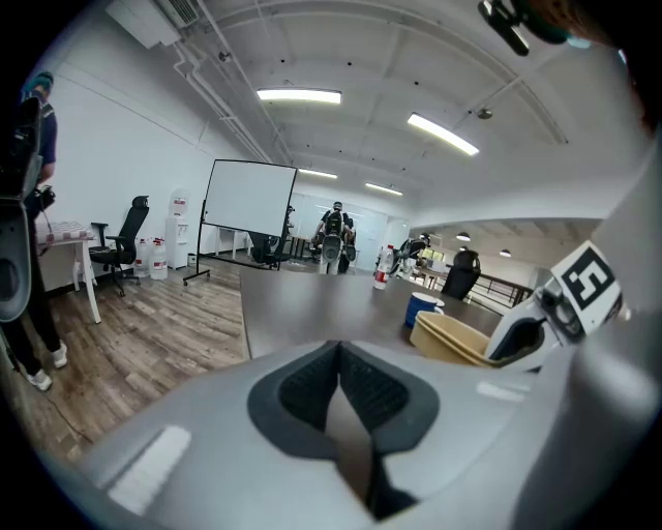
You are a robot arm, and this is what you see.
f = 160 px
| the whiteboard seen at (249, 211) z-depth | 182cm |
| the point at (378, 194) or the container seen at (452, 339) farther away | The point at (378, 194) |
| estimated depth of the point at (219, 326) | 118cm |
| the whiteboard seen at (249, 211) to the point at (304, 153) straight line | 412cm |
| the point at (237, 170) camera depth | 170cm |
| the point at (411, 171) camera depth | 435cm |
